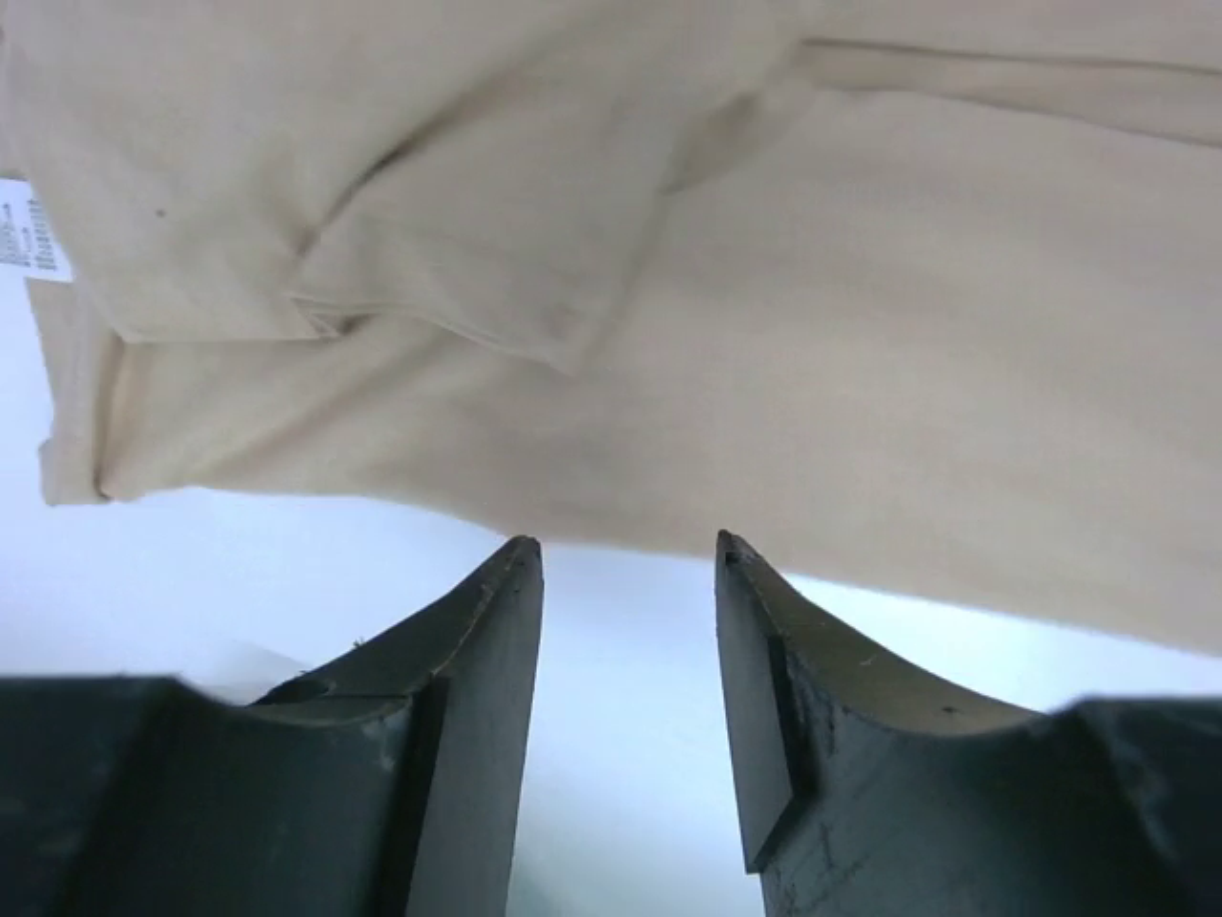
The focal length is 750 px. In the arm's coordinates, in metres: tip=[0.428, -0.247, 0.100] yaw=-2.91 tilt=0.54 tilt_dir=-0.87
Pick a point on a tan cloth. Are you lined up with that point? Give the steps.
Tan cloth: pixel (909, 348)
Spot straight below the gripper: (694, 432)
Offset right in the image ≈ 0.055 m
Offset up in the image ≈ 0.027 m
Image right, in the arm's axes = (cos(yaw), sin(yaw)) = (cos(-2.91), sin(-2.91)) = (-0.973, -0.230)
Image up, in the arm's axes = (-sin(yaw), cos(yaw)) = (0.230, -0.973)
Move = offset right · image right + offset up · image up = 0.055 · (-0.973, -0.230) + 0.027 · (0.230, -0.973) = (-0.047, -0.039) m
Goal = tip + move = (0.428, -0.247) + (-0.047, -0.039) = (0.381, -0.286) m
Distance to move = √((-0.047)² + (-0.039)²) = 0.061 m
Lined up (within 0.02 m)? 0.061 ≥ 0.02, so no
